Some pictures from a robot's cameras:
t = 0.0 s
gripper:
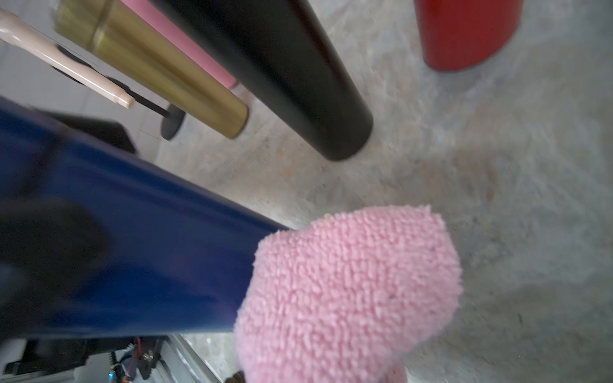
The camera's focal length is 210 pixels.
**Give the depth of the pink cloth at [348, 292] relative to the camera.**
0.054 m

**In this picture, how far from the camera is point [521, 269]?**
0.137 m

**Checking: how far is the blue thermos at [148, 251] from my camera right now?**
0.071 m

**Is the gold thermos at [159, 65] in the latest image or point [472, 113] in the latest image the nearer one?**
Point [472, 113] in the latest image

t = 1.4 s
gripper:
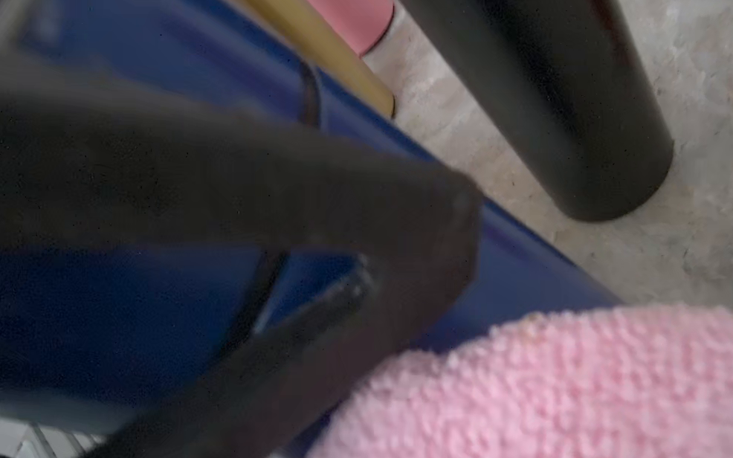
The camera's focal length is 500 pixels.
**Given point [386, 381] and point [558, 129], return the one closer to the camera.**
Point [386, 381]

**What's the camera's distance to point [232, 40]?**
0.088 m

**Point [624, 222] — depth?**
0.239 m

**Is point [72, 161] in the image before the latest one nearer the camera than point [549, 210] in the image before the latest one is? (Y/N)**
Y

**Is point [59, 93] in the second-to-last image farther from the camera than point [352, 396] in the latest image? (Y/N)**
Y

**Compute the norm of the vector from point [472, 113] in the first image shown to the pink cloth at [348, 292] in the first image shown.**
0.198 m

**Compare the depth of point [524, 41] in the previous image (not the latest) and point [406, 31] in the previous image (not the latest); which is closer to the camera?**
Point [524, 41] in the previous image (not the latest)

